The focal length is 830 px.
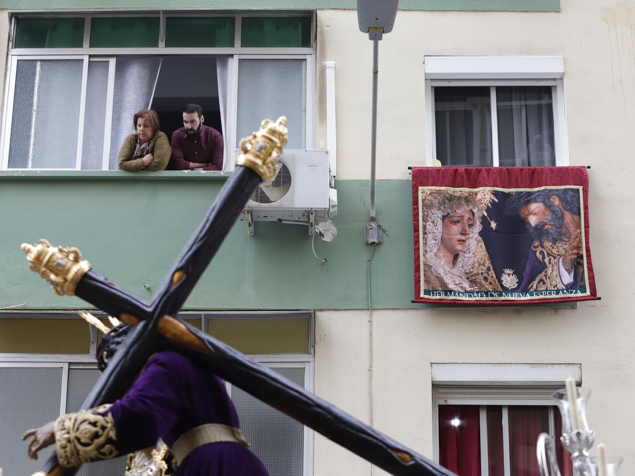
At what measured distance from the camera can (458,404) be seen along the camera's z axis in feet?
27.3

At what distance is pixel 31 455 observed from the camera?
11.5 feet

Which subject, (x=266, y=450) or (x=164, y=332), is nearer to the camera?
(x=164, y=332)

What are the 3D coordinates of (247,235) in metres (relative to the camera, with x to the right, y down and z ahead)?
(-0.72, -0.03, 8.51)

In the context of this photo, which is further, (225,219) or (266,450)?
(266,450)

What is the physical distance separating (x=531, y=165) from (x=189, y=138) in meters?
3.71

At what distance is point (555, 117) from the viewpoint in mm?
9025

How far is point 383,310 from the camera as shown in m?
8.31

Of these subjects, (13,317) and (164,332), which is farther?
(13,317)

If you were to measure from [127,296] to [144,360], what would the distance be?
31cm

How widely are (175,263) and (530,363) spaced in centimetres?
505

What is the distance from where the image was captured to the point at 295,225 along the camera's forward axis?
28.0ft

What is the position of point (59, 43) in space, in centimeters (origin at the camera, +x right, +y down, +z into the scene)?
(-289, -218, 935)

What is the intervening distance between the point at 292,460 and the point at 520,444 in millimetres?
2284

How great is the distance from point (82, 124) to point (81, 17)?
125 centimetres

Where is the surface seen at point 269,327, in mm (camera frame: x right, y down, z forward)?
(-484, 897, 8346)

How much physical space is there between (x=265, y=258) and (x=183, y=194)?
1.09 meters

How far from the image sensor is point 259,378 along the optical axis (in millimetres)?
3853

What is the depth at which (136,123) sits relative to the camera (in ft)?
29.3

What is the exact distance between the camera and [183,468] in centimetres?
386

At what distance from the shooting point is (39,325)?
8.42 metres
